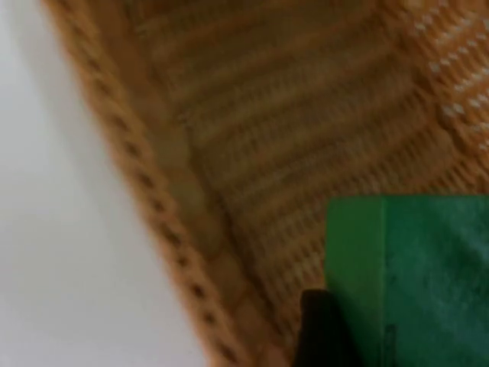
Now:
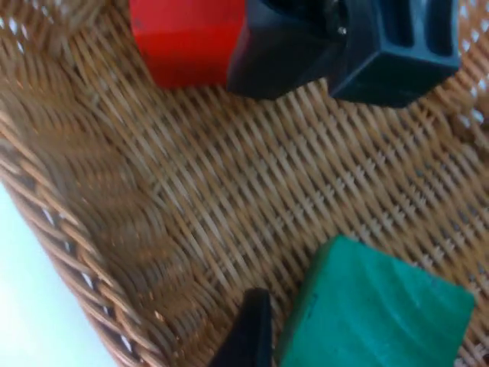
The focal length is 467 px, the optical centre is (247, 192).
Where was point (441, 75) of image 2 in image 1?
moved
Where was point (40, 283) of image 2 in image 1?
[63, 187]
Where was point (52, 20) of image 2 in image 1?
out of view
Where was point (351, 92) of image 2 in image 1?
moved
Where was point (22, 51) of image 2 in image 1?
out of view
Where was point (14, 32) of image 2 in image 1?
out of view
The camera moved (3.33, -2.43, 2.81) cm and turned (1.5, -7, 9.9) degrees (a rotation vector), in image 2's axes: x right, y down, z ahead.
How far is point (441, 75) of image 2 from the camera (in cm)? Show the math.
Match in image 1: it moved, so can't triangulate
Depth ≈ 10.4 cm
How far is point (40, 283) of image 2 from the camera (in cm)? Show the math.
Match in image 1: (63, 187)
Lens distortion: small
With the camera's turn undone = (63, 187) rotated by (-1.5, 7, -9.9) degrees = (129, 225)
Shift in x = 129 - 40 = 89 px
Pixels from centre = 129 - 247 = -118 px
Depth = (focal length · move right - pixels from centre · move ahead) / shift = (467 · 3.33 - (-118) · 2.81) / 89 = (1555.11 - (-331.58)) / 89 = 1886.69 / 89 = 21.2 cm
